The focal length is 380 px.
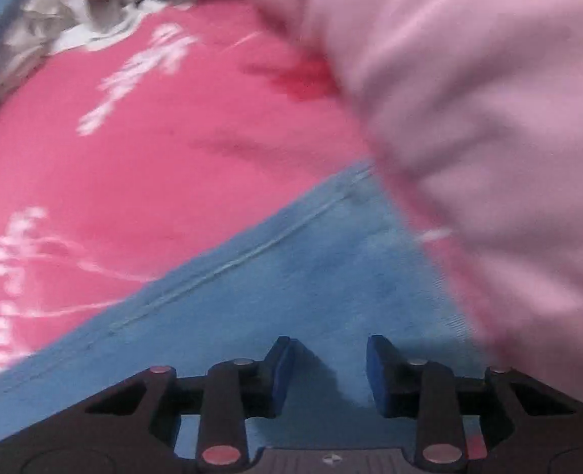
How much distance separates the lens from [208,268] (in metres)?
0.17

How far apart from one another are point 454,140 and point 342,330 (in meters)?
0.08

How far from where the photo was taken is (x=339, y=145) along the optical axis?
0.576 feet

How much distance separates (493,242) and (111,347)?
0.18 metres

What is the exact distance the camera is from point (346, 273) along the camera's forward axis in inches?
6.08

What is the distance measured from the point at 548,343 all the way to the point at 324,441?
93 mm

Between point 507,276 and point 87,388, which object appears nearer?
point 507,276

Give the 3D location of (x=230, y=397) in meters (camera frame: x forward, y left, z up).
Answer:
(0.077, 0.014, -0.035)

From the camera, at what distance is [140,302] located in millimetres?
174

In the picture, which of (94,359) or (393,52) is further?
(94,359)

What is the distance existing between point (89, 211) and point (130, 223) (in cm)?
3.7

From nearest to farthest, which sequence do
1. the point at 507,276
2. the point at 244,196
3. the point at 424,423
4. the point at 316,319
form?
the point at 424,423 < the point at 507,276 < the point at 316,319 < the point at 244,196

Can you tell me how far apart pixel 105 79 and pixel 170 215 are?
170mm

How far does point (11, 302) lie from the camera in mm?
198

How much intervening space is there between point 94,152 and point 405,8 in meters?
0.21

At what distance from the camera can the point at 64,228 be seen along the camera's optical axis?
0.21 m

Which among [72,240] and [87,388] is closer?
[87,388]

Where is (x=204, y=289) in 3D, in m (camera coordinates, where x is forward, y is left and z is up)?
(0.168, 0.040, -0.024)

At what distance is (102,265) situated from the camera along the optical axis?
0.19 metres

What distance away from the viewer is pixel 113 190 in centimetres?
21.0

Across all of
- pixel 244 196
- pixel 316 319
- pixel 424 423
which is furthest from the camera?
pixel 244 196

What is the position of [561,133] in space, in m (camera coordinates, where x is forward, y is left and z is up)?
(0.076, -0.069, 0.028)

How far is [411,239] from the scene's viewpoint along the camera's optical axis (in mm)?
151
